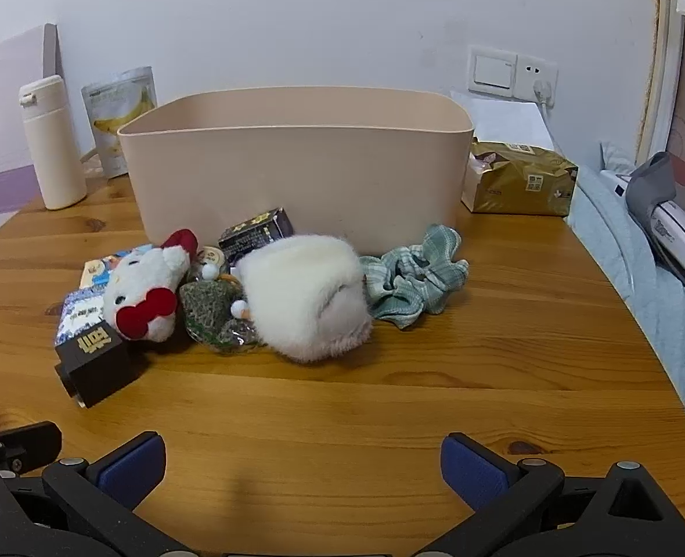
> What's the range from the camera to the surface at x=89, y=402? (in inches) Digits only.
8.5
> Checking: how far is the surface at x=237, y=435 from my camera right now? (in inches) Digits only.
8.3
> Distance of the surface at x=237, y=435 relative to the surface at x=89, y=402? (in inches) Digits only.
3.8
> What depth does the camera see the surface at x=254, y=240 at? (in inches) Digits only.
12.1
> Does the camera see the surface at x=378, y=402 at a greater distance than the surface at x=56, y=237?
No
